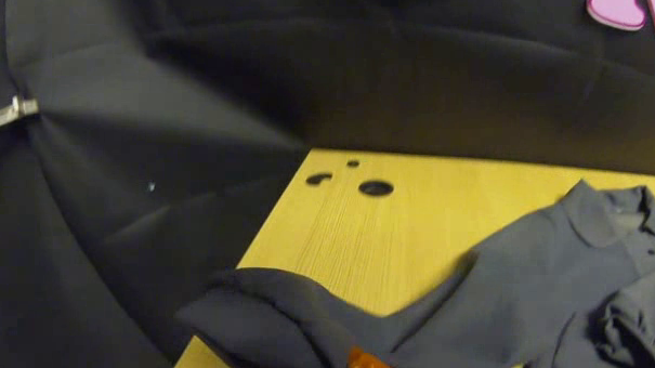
Which one is less deep in the scene, point (600,293) or point (110,30)? -> point (600,293)
How far away does point (161,80) sit from the point where this was shot? -> about 0.495 meters
How far back from the lens is point (369,199)? -> about 0.488 meters
Estimate the distance between the camera and point (247,86). -> about 0.531 meters
Would you say point (535,366) sits under 0.5 meters away from the camera? (yes/no) -> yes
